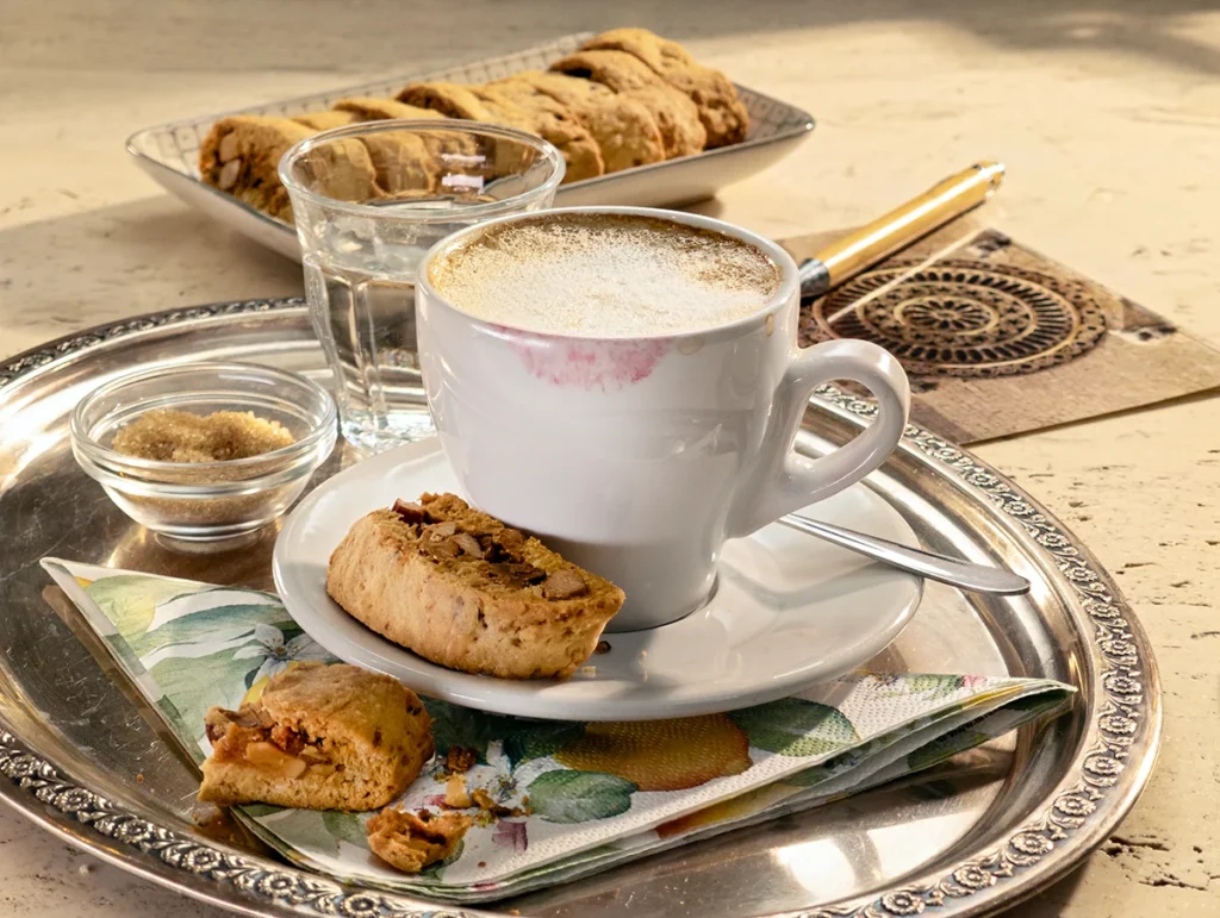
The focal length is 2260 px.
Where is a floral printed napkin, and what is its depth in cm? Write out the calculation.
Pixel: (548, 756)
Endpoints: (123, 668), (1046, 712)
Span in pixels = sqrt((1046 - 123)**2 + (712 - 668)**2) = 924 px
Actual span ~ 20.1 cm
Depth = focal length * actual span / span in pixels = 2260 * 20.1 / 924 = 49.2 cm
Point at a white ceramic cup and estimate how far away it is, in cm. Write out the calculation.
Pixel: (643, 430)
Endpoints: (430, 408), (892, 449)
Span in pixels = sqrt((892 - 430)**2 + (449 - 408)**2) = 464 px
Actual span ~ 10.5 cm
Depth = focal length * actual span / span in pixels = 2260 * 10.5 / 464 = 51.1 cm
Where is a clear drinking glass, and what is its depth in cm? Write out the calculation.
Pixel: (390, 239)
Endpoints: (343, 435), (441, 119)
Span in pixels = sqrt((441 - 343)**2 + (435 - 119)**2) = 331 px
Actual span ~ 9.4 cm
Depth = focal length * actual span / span in pixels = 2260 * 9.4 / 331 = 64.2 cm
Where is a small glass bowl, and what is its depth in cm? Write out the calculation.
Pixel: (206, 485)
Endpoints: (78, 460), (334, 441)
Span in pixels = sqrt((334 - 78)**2 + (460 - 441)**2) = 257 px
Actual span ~ 6.6 cm
Depth = focal length * actual span / span in pixels = 2260 * 6.6 / 257 = 58.0 cm
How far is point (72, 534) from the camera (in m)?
0.59
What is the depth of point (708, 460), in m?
0.51
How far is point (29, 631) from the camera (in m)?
0.54
